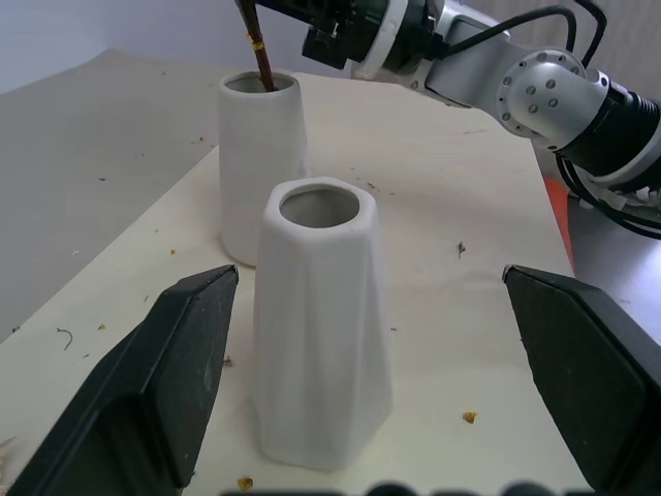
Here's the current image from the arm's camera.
Question: Can you estimate how far the spot at x=189, y=359 is from the spot at x=589, y=71, in cm? Leave out the unit.
Answer: 30.4

Question: How far is the spot at x=278, y=259 to the spot at x=192, y=397, in cm? Leave out the unit.
Answer: 7.7

Question: From this vantage point, how far off is the spot at x=169, y=442, in cm? Leave out the unit.
Answer: 6.4

Question: Is the spot at x=589, y=71 located more distant from the camera compared to the spot at x=151, y=320?
Answer: yes

Question: Measure the spot at x=151, y=320 to the spot at x=268, y=121, straight line. Give it in cm. Leave out the unit.
Answer: 21.1

Question: What's the z-distance of the spot at x=189, y=359 from the camera, in cm? Leave out the unit.
Answer: 7.2

Question: which is nearer, the spot at x=192, y=397 or the spot at x=278, y=259
Answer: spot at x=192, y=397

